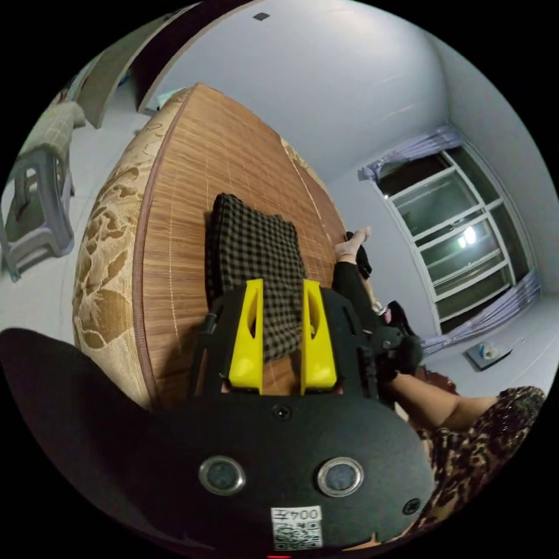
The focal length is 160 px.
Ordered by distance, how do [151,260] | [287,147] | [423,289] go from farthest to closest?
[423,289] → [287,147] → [151,260]

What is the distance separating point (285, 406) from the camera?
4.8 cm

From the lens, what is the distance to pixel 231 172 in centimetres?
40.0

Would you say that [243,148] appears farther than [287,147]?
No

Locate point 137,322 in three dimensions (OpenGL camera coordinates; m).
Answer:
(-0.168, -0.044, -0.143)

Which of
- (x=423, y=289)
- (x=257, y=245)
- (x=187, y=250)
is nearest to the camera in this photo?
(x=187, y=250)

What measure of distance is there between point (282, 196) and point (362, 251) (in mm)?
967

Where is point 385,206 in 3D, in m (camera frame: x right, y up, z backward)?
(1.580, 1.184, -2.035)

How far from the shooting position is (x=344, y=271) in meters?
0.725

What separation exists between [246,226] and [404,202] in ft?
9.463

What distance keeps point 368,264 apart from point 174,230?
4.600 feet

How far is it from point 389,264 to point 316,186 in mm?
1481

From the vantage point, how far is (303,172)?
1167 mm

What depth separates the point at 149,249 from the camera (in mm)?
179

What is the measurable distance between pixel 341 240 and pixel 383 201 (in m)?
1.712

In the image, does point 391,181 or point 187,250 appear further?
point 391,181

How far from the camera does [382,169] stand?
82.76 inches

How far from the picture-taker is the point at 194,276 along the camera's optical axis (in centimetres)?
22.7

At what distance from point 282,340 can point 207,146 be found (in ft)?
1.817

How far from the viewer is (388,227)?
2007mm

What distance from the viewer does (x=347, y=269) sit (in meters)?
0.733

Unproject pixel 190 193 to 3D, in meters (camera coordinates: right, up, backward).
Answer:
(-0.179, 0.179, -0.265)
